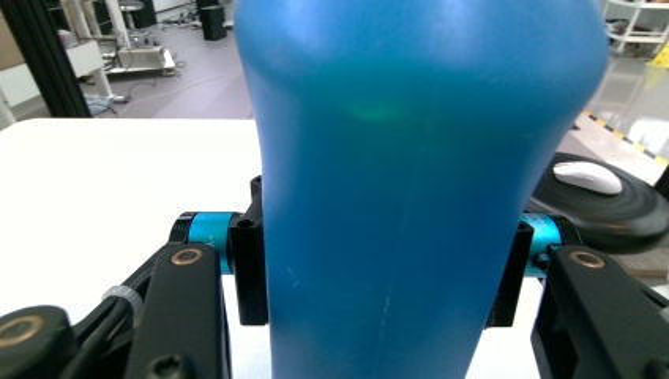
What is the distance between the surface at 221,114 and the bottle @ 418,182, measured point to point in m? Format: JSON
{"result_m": 2.30}
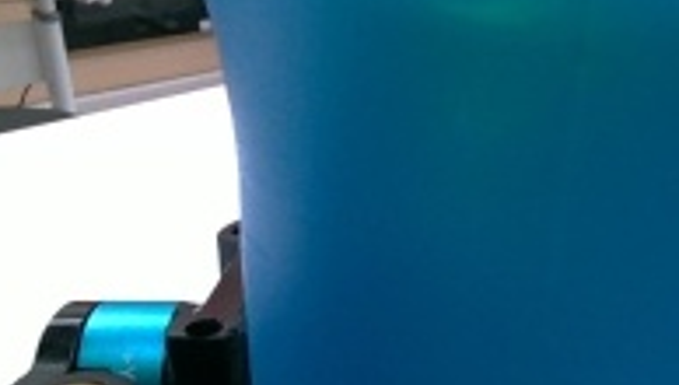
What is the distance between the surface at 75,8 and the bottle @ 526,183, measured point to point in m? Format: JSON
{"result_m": 2.45}
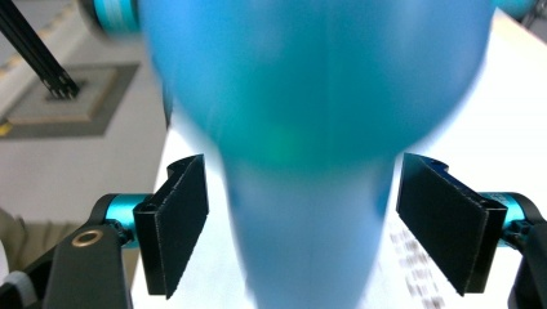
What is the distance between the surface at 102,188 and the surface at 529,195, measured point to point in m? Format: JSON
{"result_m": 1.28}
